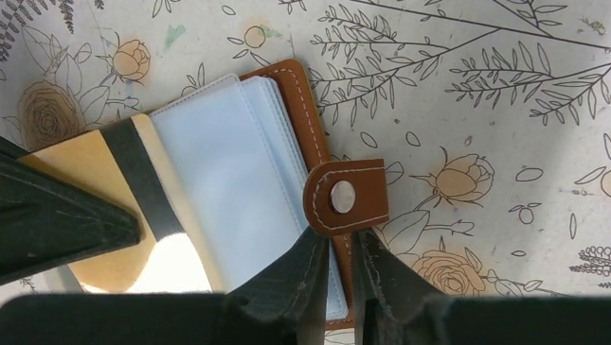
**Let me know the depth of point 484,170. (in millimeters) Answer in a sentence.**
Point 484,170 lies at roughly 133 mm from the camera.

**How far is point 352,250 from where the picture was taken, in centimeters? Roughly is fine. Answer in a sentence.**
Point 352,250 lies at roughly 13 cm from the camera.

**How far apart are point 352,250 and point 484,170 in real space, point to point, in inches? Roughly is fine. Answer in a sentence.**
The distance from point 352,250 to point 484,170 is 2 in.

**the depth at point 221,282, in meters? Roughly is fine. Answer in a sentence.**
Point 221,282 sits 0.17 m from the camera.

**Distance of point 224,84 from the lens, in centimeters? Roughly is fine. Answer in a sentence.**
Relative to the camera, point 224,84 sits at a depth of 15 cm.

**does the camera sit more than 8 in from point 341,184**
No

